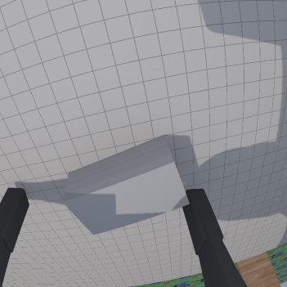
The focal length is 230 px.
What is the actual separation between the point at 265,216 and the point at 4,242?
18.8 cm

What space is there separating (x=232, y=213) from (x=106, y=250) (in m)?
0.10

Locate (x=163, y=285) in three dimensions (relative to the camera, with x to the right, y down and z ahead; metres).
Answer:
(0.275, 1.566, 2.224)

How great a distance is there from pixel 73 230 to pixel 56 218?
0.02m

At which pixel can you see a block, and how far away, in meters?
(126, 187), 0.098 meters

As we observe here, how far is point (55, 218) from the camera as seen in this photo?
13.6cm

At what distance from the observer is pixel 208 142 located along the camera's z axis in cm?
11.8

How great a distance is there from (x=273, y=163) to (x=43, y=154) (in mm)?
140

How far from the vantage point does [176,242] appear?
168 mm

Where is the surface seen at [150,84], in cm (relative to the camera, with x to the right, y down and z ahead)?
(0.3, -2.5, 9.7)

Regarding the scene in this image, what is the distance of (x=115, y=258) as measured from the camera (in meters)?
0.17

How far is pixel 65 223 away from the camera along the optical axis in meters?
0.14

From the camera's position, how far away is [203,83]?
10.0cm

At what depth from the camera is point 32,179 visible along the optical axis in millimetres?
116

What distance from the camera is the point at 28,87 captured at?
0.289ft
